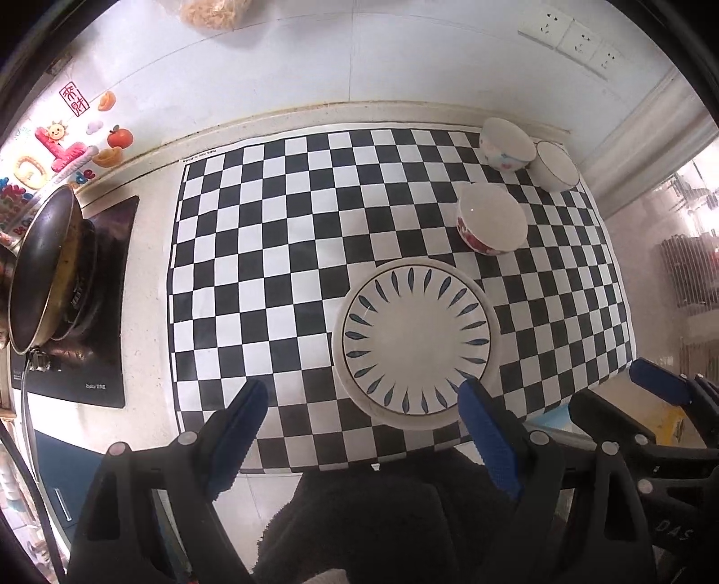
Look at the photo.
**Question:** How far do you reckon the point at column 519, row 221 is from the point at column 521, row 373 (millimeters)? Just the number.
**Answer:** 242

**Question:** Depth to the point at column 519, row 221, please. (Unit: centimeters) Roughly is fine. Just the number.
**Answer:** 37

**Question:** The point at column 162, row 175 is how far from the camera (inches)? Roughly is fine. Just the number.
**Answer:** 16

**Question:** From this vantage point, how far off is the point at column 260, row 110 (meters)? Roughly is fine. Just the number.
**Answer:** 0.38

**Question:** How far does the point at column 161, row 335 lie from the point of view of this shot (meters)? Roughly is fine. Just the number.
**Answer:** 0.35

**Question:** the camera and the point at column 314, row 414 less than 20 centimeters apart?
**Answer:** no

